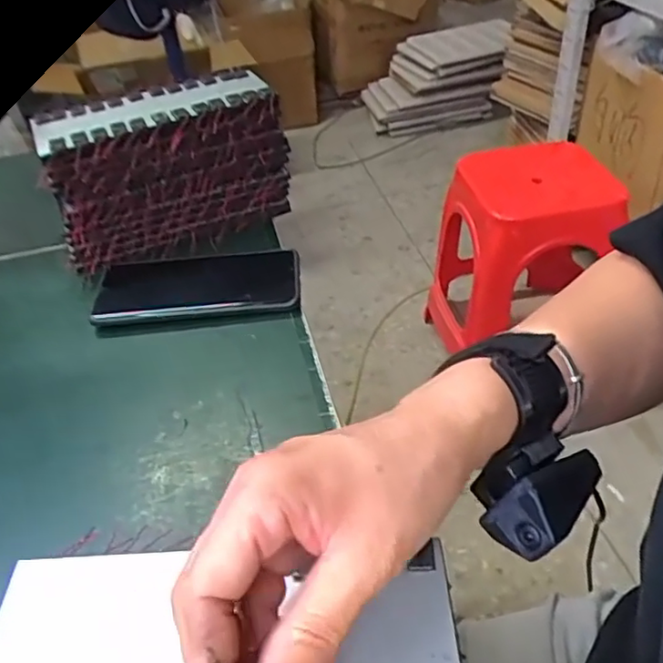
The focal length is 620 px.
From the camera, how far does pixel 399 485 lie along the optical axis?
0.221 m

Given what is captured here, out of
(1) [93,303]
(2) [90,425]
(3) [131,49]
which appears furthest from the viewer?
(3) [131,49]

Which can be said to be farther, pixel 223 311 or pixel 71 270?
pixel 71 270

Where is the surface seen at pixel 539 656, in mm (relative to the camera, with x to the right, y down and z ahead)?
(142, 221, 424)

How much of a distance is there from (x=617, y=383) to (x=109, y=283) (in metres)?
0.383

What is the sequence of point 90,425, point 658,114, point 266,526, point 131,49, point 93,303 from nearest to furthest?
point 266,526 → point 90,425 → point 93,303 → point 658,114 → point 131,49

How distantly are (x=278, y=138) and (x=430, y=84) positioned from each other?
5.679ft

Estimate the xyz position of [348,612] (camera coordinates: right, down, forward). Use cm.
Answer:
(0.6, 9.2, 20.4)

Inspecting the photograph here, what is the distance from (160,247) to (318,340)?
2.896 ft

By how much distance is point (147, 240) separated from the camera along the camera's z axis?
1.806 ft

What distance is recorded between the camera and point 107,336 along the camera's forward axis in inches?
18.79

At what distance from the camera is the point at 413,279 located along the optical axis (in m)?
1.650

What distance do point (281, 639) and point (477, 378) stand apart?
13.2 centimetres

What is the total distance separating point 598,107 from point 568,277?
383 millimetres

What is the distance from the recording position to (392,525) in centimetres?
21.6

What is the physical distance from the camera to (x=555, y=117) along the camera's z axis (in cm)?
147.0

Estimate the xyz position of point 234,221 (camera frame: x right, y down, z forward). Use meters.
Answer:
(-0.088, -0.100, 0.568)

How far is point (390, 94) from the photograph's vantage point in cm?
212.3

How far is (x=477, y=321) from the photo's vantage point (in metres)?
1.263

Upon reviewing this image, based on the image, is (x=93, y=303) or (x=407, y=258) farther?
(x=407, y=258)

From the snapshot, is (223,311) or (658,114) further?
(658,114)

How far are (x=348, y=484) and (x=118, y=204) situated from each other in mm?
394

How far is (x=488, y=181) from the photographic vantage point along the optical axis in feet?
3.883
